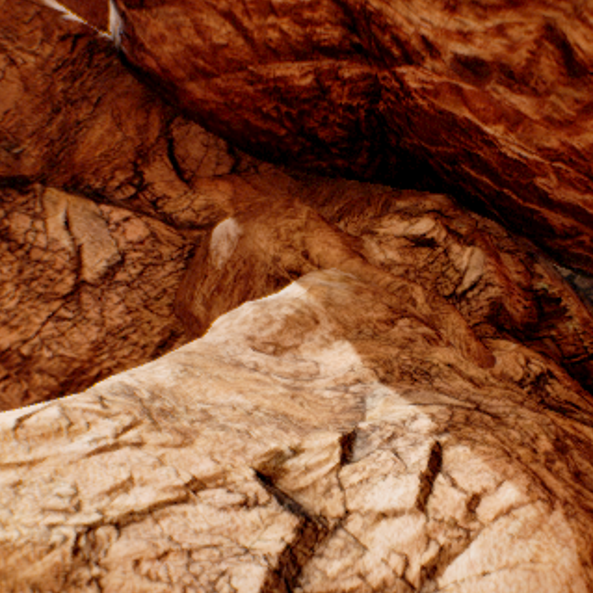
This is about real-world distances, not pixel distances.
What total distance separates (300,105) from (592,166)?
322 inches

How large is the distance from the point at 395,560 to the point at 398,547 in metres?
0.13

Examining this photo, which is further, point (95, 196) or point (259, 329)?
point (95, 196)

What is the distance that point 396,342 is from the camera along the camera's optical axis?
10.2 metres

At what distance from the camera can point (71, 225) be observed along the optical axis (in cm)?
1619

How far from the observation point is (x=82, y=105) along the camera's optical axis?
1974 centimetres

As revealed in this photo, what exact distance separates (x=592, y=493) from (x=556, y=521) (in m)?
1.10

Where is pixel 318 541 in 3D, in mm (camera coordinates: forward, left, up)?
(5807, -244, -2475)

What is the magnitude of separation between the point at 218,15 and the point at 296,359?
31.1ft

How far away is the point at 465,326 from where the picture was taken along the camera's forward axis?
39.3 ft

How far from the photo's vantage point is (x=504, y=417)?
23.6 feet

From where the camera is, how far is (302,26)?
47.5 feet

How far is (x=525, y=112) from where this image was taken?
11.9m

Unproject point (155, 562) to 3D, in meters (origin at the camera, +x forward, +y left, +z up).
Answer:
(5.43, 1.22, -2.40)

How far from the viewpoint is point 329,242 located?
13.5 m

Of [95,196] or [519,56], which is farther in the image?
[95,196]

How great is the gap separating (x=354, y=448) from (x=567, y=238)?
10694 millimetres

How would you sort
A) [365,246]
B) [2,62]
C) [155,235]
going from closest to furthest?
1. [365,246]
2. [155,235]
3. [2,62]

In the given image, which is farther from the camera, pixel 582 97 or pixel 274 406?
pixel 582 97

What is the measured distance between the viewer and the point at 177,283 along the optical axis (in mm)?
16325

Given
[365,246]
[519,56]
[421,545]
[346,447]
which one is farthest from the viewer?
[365,246]

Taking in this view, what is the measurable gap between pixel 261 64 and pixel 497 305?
854 cm

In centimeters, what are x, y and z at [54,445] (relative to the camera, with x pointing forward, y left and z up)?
(678, 250, -163)
